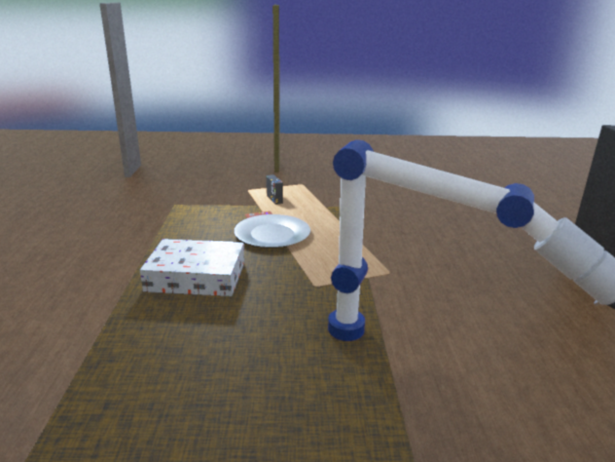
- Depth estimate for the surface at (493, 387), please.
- ~2.13 m
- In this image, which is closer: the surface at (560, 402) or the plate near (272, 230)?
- the plate near (272, 230)
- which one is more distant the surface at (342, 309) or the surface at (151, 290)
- the surface at (151, 290)
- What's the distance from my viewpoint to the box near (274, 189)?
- ~1.65 m
